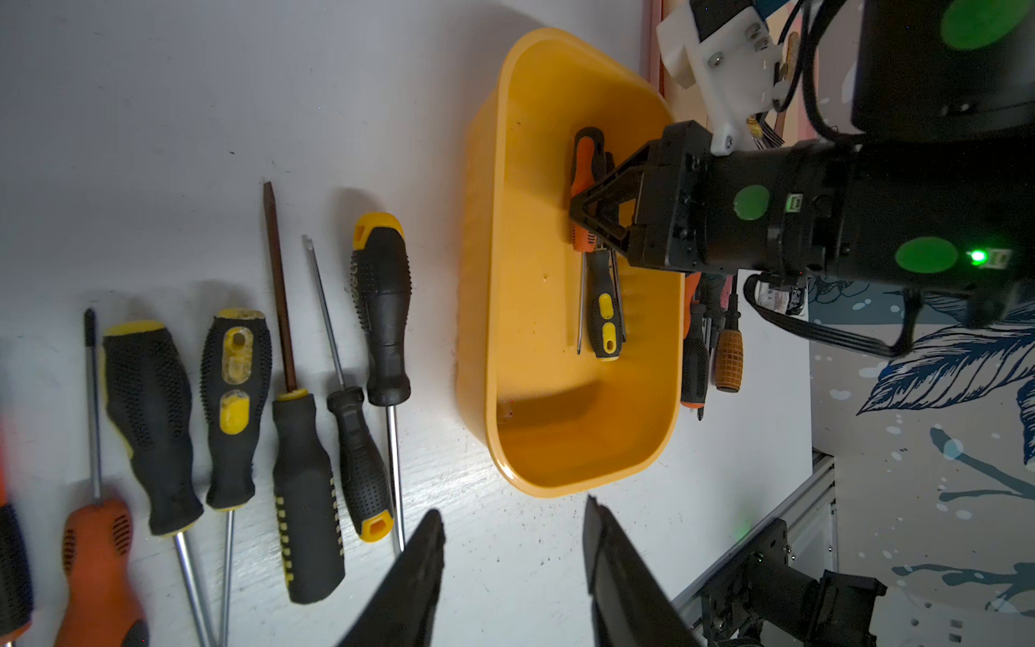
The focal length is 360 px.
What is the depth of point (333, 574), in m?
0.173
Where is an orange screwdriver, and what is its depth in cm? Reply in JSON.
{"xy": [102, 621], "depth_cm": 13.7}
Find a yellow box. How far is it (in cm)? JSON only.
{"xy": [573, 419], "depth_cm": 28.7}
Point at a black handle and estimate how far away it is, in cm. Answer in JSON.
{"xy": [303, 479], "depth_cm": 16.8}
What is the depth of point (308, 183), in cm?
18.8
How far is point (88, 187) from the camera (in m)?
0.146
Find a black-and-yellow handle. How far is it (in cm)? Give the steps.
Pixel: (239, 346)
Edge pixels: (221, 509), (242, 309)
Apparent span = √((242 − 221)² + (509 − 309)²) = 201 px
Physical span ≈ 8.3 cm
Distance from the camera = focal length × physical span ÷ apparent span = 360 × 8.3 ÷ 201 = 14.9 cm
